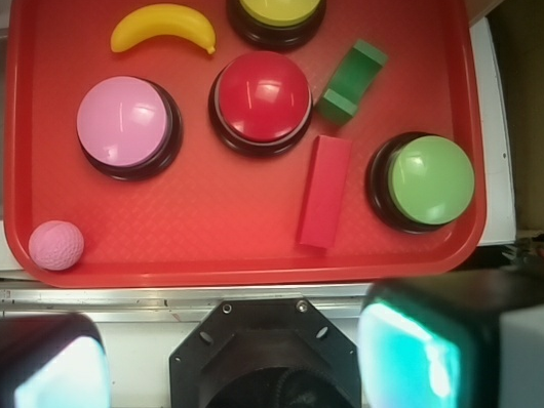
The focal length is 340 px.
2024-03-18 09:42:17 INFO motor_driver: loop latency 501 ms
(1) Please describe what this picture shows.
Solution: The picture is a view from above of a tray holding several coloured dome-shaped buttons, a toy banana, a dimpled ball and two blocks, with parts of a gripper visible along the bottom edge.
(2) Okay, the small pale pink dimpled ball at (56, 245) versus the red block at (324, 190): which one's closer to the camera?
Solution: the small pale pink dimpled ball
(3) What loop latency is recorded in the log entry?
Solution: 501 ms
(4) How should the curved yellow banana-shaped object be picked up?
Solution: It should be grasped gently across its narrow width, near the middle.
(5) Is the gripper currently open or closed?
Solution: The gripper is open.
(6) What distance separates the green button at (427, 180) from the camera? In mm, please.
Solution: I'd estimate 287 mm.
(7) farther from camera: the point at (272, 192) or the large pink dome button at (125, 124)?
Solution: The point at (272, 192) is the farther one.
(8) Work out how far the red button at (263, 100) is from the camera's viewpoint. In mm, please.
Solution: It's roughly 272 mm from the lens.
